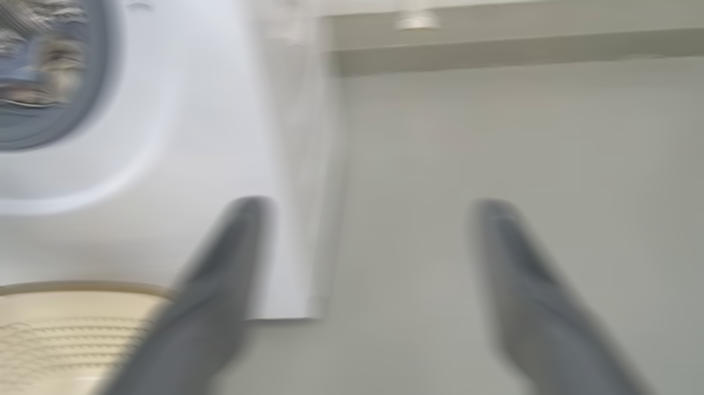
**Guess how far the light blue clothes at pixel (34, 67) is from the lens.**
About 0.617 m.

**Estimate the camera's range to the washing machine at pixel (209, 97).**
About 0.498 m.

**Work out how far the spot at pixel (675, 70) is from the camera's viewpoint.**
About 1.175 m.

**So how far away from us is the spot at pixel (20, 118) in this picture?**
About 0.574 m.

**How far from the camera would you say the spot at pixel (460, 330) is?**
About 0.687 m.

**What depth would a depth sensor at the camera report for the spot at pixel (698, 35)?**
About 1.189 m.

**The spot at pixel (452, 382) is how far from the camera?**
About 0.630 m.

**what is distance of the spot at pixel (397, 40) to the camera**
About 1.305 m.

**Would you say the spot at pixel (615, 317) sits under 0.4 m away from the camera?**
No.

